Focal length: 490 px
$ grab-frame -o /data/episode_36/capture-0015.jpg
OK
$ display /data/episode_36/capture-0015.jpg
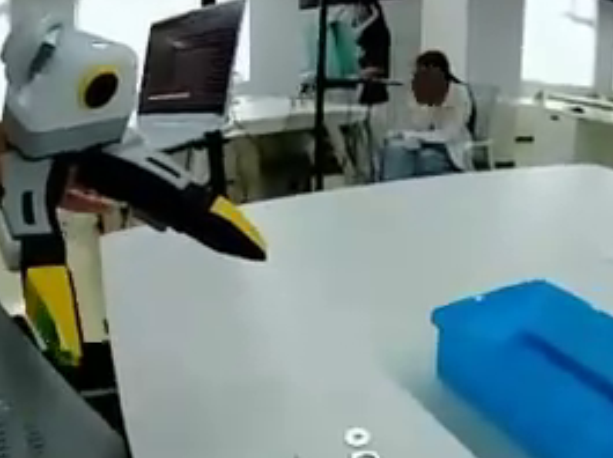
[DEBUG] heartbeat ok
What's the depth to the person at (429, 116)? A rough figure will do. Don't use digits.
Two hundred forty-seven centimetres
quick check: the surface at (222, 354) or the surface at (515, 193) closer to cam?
The surface at (222, 354)
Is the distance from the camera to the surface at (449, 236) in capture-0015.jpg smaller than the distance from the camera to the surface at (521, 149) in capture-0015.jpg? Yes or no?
Yes
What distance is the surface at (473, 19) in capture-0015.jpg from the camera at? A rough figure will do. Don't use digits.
Three hundred eighty-five centimetres
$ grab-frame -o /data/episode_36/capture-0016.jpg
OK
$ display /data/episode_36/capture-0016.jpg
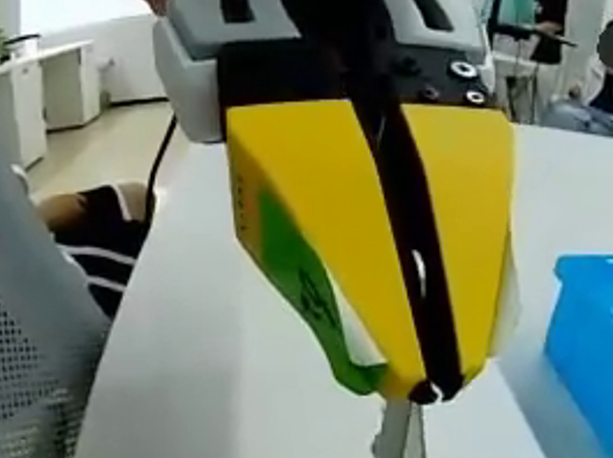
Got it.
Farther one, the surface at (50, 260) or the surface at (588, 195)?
The surface at (588, 195)
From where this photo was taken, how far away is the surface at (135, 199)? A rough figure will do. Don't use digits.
One hundred seven centimetres
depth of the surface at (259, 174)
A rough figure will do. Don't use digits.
Eight centimetres
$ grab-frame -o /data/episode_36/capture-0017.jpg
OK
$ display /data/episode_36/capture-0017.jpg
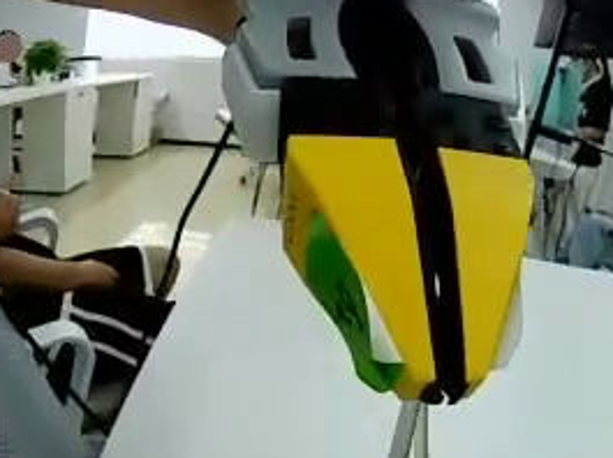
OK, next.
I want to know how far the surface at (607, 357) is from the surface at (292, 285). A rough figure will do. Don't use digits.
Thirty-six centimetres
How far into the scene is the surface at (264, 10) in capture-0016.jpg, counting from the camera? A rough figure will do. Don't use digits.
Ten centimetres
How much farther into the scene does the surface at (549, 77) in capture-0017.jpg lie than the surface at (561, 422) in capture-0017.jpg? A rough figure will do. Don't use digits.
One hundred twenty-nine centimetres
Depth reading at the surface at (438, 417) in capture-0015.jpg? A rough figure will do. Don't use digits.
Thirty centimetres
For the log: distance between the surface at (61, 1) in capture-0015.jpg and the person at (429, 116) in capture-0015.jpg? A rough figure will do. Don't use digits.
Three hundred twenty-nine centimetres
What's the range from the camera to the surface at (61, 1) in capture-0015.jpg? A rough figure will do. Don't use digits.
Three hundred fifty centimetres
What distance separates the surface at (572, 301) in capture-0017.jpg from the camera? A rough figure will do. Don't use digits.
Fifty-eight centimetres
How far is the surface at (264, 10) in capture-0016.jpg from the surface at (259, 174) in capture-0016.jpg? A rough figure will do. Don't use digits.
Four centimetres
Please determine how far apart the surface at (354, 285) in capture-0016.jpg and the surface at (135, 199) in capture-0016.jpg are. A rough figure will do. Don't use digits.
One hundred eight centimetres
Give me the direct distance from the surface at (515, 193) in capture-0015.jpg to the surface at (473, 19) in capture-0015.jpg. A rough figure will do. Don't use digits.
Three hundred sixty-seven centimetres
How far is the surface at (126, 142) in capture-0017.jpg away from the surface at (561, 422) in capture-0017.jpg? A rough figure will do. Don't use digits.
Four hundred nine centimetres
